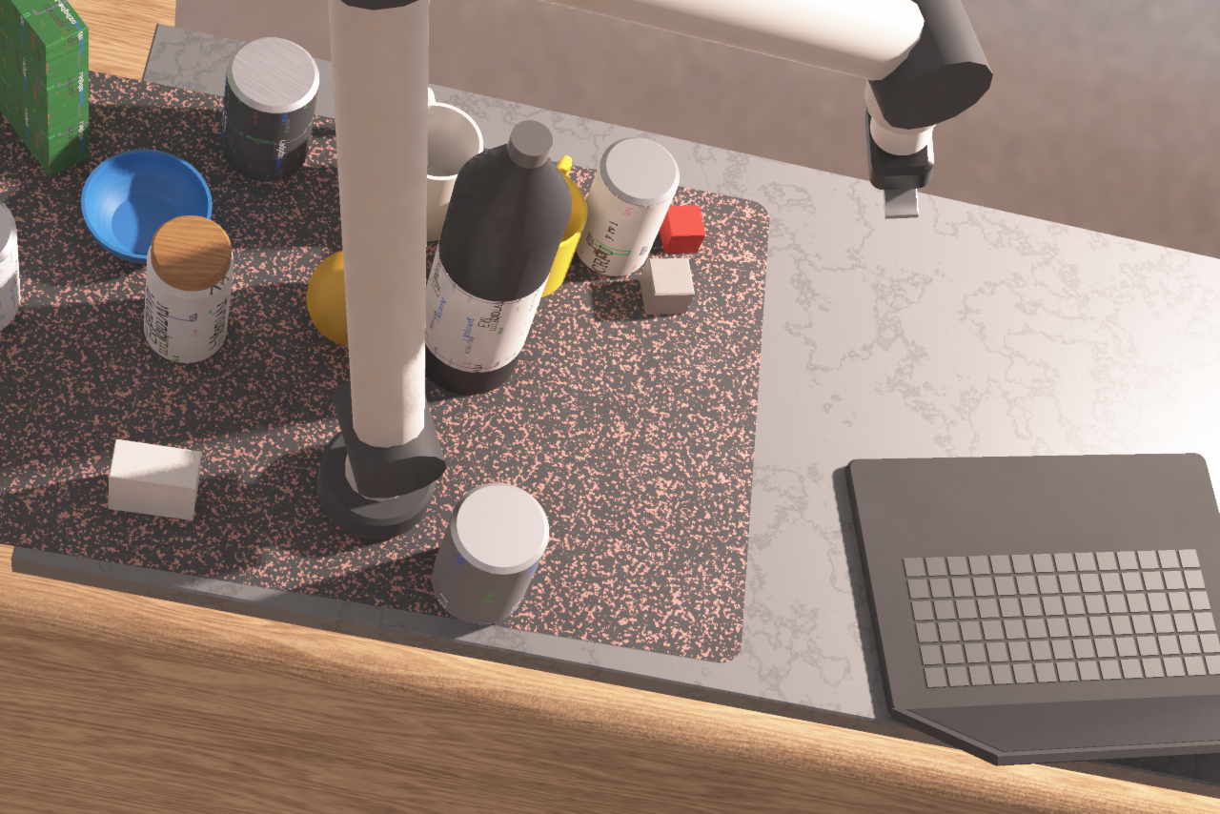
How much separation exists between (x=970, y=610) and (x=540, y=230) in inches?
19.39

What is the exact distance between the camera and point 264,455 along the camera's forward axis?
5.638 feet

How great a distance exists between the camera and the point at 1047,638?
1.778 meters

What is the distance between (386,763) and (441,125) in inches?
38.24

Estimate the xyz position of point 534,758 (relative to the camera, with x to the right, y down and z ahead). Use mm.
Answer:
(-89, 413, 2565)

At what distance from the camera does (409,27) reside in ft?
3.699

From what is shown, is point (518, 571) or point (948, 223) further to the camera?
point (948, 223)

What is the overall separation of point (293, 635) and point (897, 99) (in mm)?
1462

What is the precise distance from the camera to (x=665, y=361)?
183.4 centimetres

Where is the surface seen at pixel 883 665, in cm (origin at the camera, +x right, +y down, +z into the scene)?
(21.8, 20.6, 173.8)

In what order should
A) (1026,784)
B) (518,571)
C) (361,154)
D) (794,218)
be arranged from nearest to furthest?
(361,154), (518,571), (794,218), (1026,784)

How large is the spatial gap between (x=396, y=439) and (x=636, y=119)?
2.286ft

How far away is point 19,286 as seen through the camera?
171.1 centimetres

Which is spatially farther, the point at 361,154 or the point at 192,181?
the point at 192,181

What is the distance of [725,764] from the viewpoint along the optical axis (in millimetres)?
2612

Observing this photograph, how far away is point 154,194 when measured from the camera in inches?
70.79

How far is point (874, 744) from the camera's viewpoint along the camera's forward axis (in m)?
2.664

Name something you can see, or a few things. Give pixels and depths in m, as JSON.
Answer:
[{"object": "bottle", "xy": [494, 261], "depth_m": 1.595}, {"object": "can", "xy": [269, 109], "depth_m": 1.736}]
